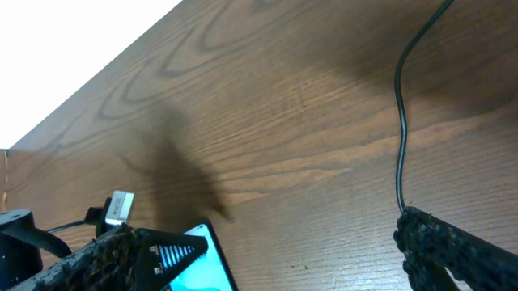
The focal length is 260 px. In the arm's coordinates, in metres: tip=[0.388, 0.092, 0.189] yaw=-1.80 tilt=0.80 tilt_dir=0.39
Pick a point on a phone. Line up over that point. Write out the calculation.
Phone: at (205, 276)
Spot straight below the gripper: (360, 212)
Error right in the image ≈ -0.195 m
Error up in the image ≈ -0.087 m
Image right, in the arm's axes = (cos(yaw), sin(yaw)) = (cos(-1.80), sin(-1.80)) = (-0.227, -0.974)
Image up, in the arm's axes = (-sin(yaw), cos(yaw)) = (0.974, -0.227)
Move = error right × image right + error up × image up = -0.195 × (-0.227, -0.974) + (-0.087) × (0.974, -0.227) = (-0.040, 0.210) m
New position = tip + move = (0.388, 0.092) + (-0.040, 0.210) = (0.348, 0.302) m
Distance to move = √((-0.040)² + 0.210²) = 0.214 m
Lined up before the move (within 0.02 m)? 0.214 ≥ 0.02, so no
